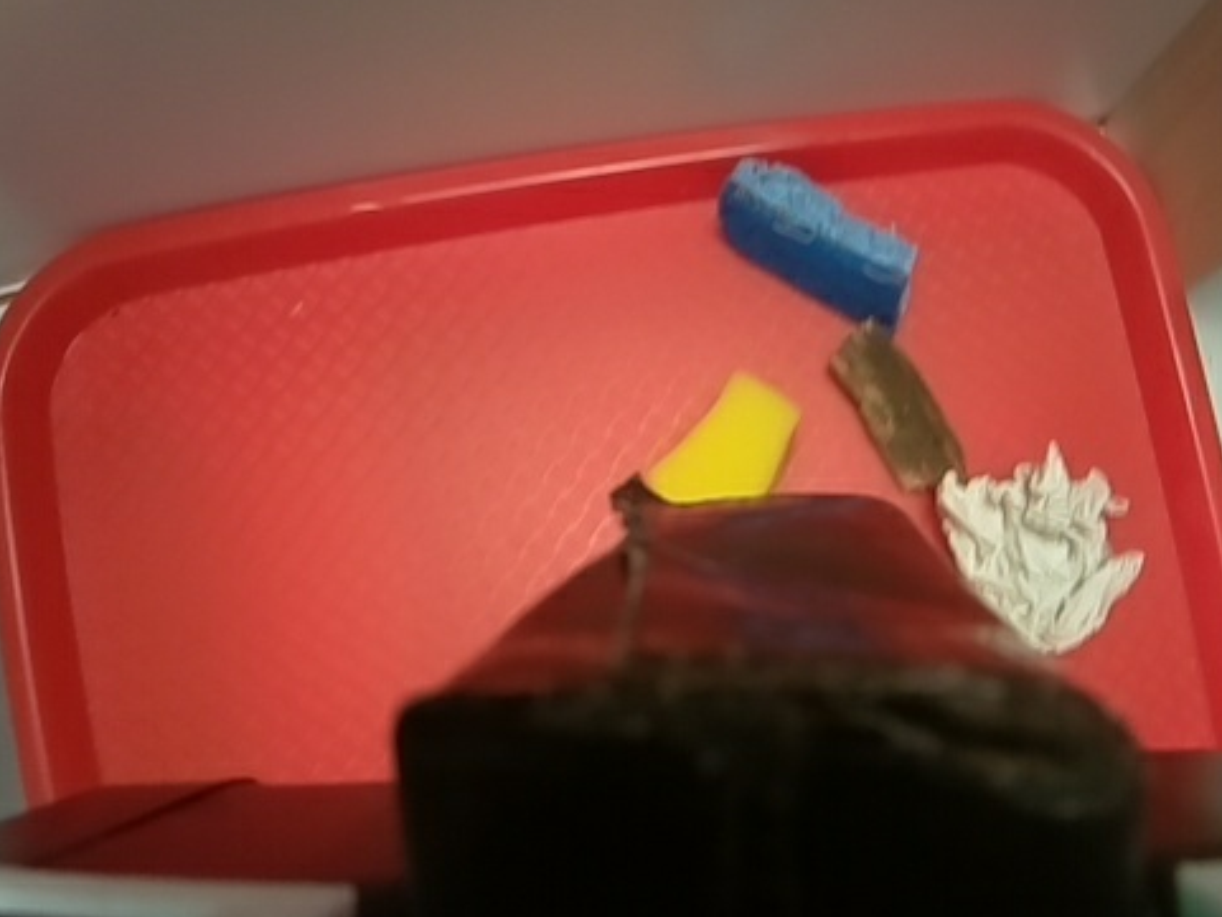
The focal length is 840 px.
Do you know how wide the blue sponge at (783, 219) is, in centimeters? Around 3.0 centimeters.
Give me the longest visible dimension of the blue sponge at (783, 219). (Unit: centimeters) Around 7.1 centimeters.
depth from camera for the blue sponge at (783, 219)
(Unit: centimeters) Around 28.1 centimeters.
